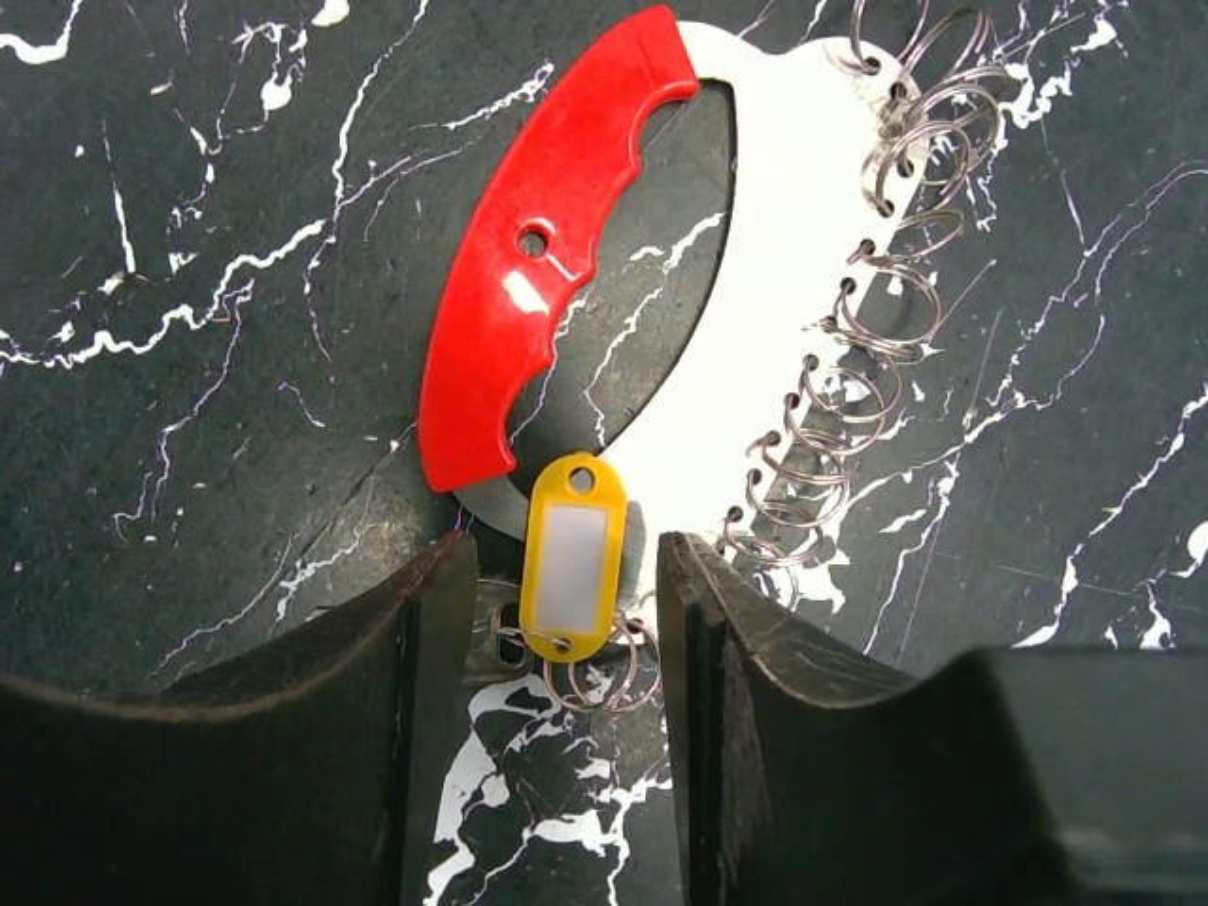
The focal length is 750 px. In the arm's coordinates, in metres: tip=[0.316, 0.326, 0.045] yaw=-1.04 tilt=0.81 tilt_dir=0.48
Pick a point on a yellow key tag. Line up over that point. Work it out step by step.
Yellow key tag: pixel (576, 510)
Spot straight below the gripper: (563, 532)
Gap right in the image: about 0.003 m
Gap up in the image: about 0.004 m
Image right, in the arm's axes = (cos(yaw), sin(yaw)) = (cos(-1.04), sin(-1.04)) = (0.506, -0.862)
Image up, in the arm's axes = (-sin(yaw), cos(yaw)) = (0.862, 0.506)
Move = gap right * image right + gap up * image up = 0.003 * (0.506, -0.862) + 0.004 * (0.862, 0.506) = (0.005, -0.001) m
Goal = tip + move = (0.316, 0.326) + (0.005, -0.001) = (0.321, 0.325) m
Distance to move = sqrt(0.005^2 + (-0.001)^2) = 0.005 m
Lined up before the move (within 0.02 m)? 0.005 < 0.02, so yes
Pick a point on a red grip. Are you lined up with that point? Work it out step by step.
Red grip: pixel (559, 180)
Spot straight below the gripper: (563, 532)
Gap right in the image: about 0.000 m
Gap up in the image: about 0.077 m
Image right, in the arm's axes = (cos(yaw), sin(yaw)) = (cos(-1.04), sin(-1.04)) = (0.506, -0.862)
Image up, in the arm's axes = (-sin(yaw), cos(yaw)) = (0.862, 0.506)
Move = gap right * image right + gap up * image up = 0.000 * (0.506, -0.862) + 0.077 * (0.862, 0.506) = (0.066, 0.039) m
Goal = tip + move = (0.316, 0.326) + (0.066, 0.039) = (0.382, 0.365) m
Distance to move = sqrt(0.066^2 + 0.039^2) = 0.077 m
Lined up (within 0.02 m)? 0.077 >= 0.02, so no
